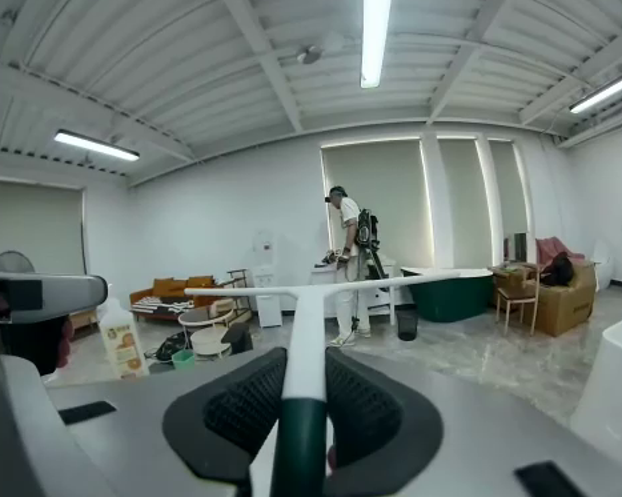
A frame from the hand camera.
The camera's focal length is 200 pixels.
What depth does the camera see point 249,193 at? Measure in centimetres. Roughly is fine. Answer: 312 cm
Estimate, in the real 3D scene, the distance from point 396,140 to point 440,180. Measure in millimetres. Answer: 929 mm
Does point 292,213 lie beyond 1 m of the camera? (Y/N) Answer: Y
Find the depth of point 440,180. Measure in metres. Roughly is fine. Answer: 2.72 m
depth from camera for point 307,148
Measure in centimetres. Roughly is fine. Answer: 297 cm
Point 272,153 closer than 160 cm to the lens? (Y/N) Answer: N
